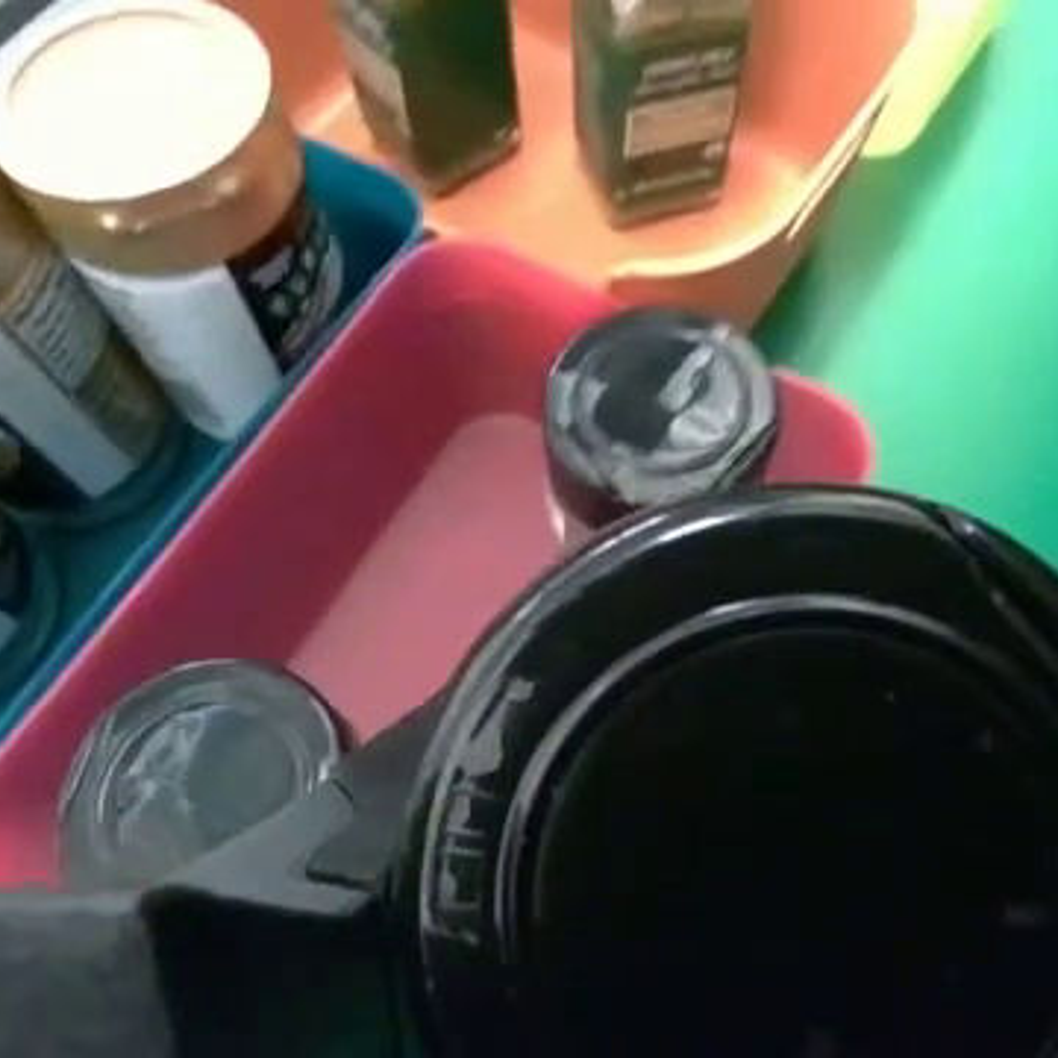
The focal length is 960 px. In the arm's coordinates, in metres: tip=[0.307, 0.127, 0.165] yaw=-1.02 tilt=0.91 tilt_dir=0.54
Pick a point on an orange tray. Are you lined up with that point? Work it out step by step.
Orange tray: pixel (712, 260)
Where the gripper would land if lowered straight down: (708, 704)
Error right in the picture ≈ 0.012 m
Error up in the picture ≈ 0.130 m
Picture right, in the arm's axes = (cos(yaw), sin(yaw)) = (cos(-1.02), sin(-1.02)) = (0.523, -0.852)
Picture up, in the arm's axes = (-sin(yaw), cos(yaw)) = (0.852, 0.523)
Move = error right · picture right + error up · picture up = 0.012 · (0.523, -0.852) + 0.130 · (0.852, 0.523) = (0.117, 0.058) m
New position = tip + move = (0.307, 0.127) + (0.117, 0.058) = (0.424, 0.185) m
Length of the move = √(0.117² + 0.058²) = 0.131 m
Lined up (within 0.02 m)? 0.131 ≥ 0.02, so no
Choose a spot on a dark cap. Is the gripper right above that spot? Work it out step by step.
Dark cap: pixel (659, 383)
Where the gripper would land if lowered straight down: (708, 704)
Error right in the picture ≈ -0.003 m
Error up in the picture ≈ 0.075 m
Picture right, in the arm's axes = (cos(yaw), sin(yaw)) = (cos(-1.02), sin(-1.02)) = (0.523, -0.852)
Picture up, in the arm's axes = (-sin(yaw), cos(yaw)) = (0.852, 0.523)
Move = error right · picture right + error up · picture up = -0.003 · (0.523, -0.852) + 0.075 · (0.852, 0.523) = (0.062, 0.042) m
New position = tip + move = (0.307, 0.127) + (0.062, 0.042) = (0.369, 0.169) m
Length of the move = √(0.062² + 0.042²) = 0.075 m
Lined up (within 0.02 m)? 0.075 ≥ 0.02, so no
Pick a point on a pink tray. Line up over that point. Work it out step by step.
Pink tray: pixel (365, 539)
Where the gripper would land if lowered straight down: (708, 704)
Error right in the picture ≈ -0.082 m
Error up in the picture ≈ 0.101 m
Picture right, in the arm's axes = (cos(yaw), sin(yaw)) = (cos(-1.02), sin(-1.02)) = (0.523, -0.852)
Picture up, in the arm's axes = (-sin(yaw), cos(yaw)) = (0.852, 0.523)
Move = error right · picture right + error up · picture up = -0.082 · (0.523, -0.852) + 0.101 · (0.852, 0.523) = (0.043, 0.123) m
New position = tip + move = (0.307, 0.127) + (0.043, 0.123) = (0.350, 0.250) m
Length of the move = √(0.043² + 0.123²) = 0.130 m
Already lined up (within 0.02 m)? 0.130 ≥ 0.02, so no
